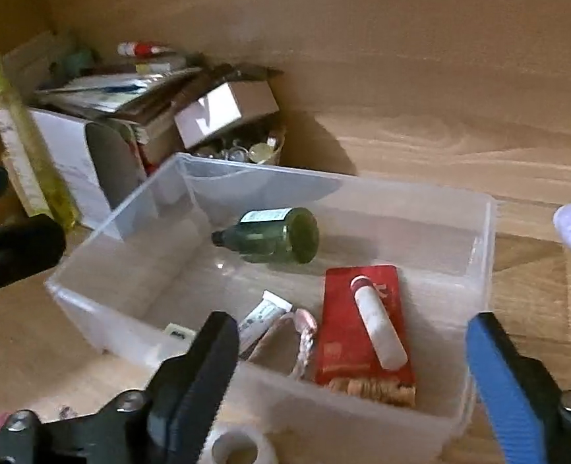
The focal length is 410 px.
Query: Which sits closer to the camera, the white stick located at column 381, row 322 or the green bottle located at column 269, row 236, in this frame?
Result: white stick
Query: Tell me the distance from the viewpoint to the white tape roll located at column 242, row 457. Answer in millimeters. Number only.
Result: 207
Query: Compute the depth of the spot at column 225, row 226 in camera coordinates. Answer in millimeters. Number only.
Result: 371
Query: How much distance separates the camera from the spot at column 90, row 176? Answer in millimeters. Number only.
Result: 349
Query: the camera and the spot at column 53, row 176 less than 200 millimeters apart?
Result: Nope.
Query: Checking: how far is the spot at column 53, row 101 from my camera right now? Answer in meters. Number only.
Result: 0.372
